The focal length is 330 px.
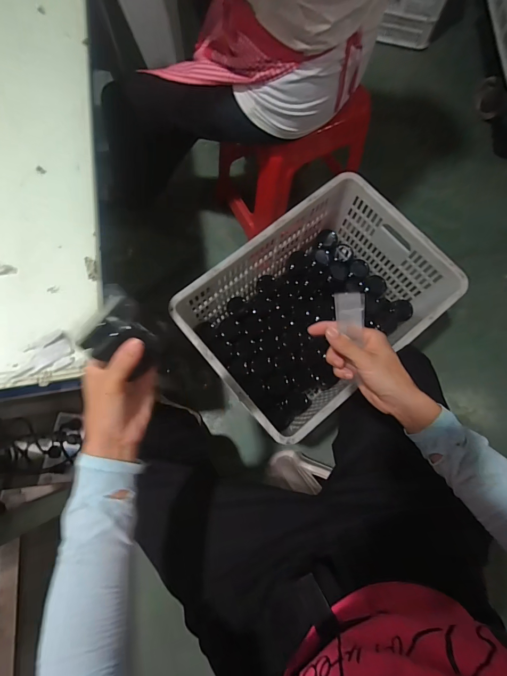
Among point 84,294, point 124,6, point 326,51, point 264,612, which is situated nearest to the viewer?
point 264,612

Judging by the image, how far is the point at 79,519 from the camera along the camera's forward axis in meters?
0.30

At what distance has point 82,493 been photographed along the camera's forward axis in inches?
11.86

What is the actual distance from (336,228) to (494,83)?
78.3 cm

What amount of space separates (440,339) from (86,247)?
1.12 meters

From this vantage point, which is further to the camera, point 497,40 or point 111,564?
point 497,40

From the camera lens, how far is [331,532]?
46.5cm

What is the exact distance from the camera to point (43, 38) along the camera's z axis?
587 mm

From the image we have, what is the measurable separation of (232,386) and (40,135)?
22.16 inches

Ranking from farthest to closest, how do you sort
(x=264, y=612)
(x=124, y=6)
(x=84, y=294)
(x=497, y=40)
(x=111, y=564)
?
(x=497, y=40) > (x=124, y=6) > (x=84, y=294) > (x=264, y=612) > (x=111, y=564)

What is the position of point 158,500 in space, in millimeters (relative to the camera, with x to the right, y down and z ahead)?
(-153, 262, 530)

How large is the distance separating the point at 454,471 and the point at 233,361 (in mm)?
654

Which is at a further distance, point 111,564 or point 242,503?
point 242,503

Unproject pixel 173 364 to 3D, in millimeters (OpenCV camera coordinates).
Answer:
(-255, 84, 1046)

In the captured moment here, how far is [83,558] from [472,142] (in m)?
1.60

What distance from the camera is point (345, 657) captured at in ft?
0.81

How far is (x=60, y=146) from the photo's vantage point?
53.6cm

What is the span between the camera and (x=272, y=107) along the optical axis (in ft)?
2.05

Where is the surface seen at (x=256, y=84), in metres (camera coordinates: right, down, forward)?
(0.005, -0.461, 0.597)

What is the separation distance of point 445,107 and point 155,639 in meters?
1.87

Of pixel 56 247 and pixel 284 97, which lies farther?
pixel 284 97

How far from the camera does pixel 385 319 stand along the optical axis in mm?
966

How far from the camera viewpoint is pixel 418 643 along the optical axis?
0.25 m
